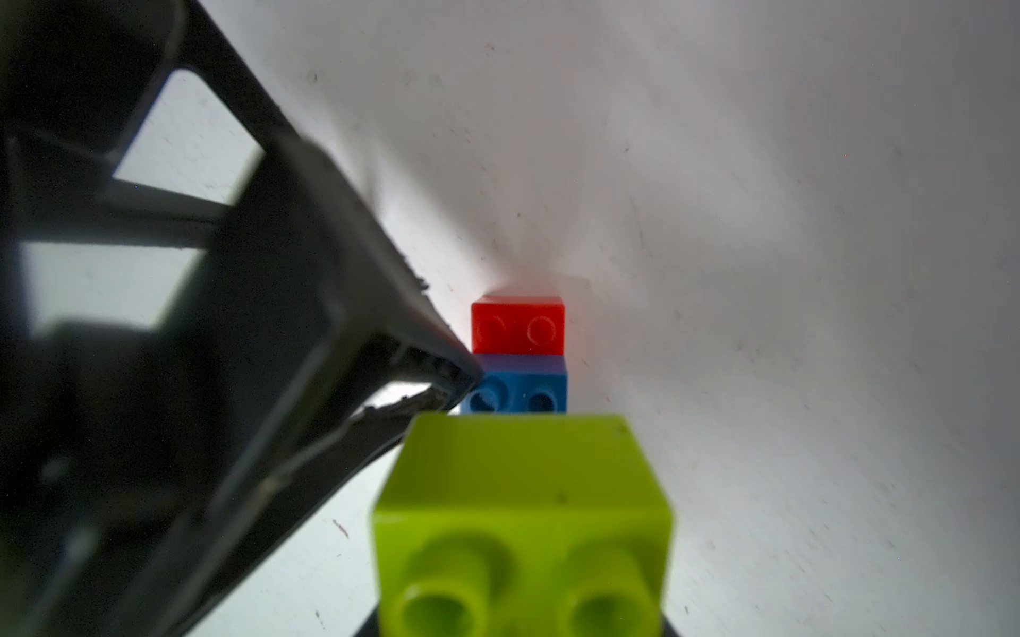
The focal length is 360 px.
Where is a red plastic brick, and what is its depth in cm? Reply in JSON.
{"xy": [515, 324], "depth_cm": 12.1}
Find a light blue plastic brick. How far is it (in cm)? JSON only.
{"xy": [522, 386], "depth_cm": 10.5}
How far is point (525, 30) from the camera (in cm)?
11.9
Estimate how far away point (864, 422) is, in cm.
13.3
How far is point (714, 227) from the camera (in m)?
0.12
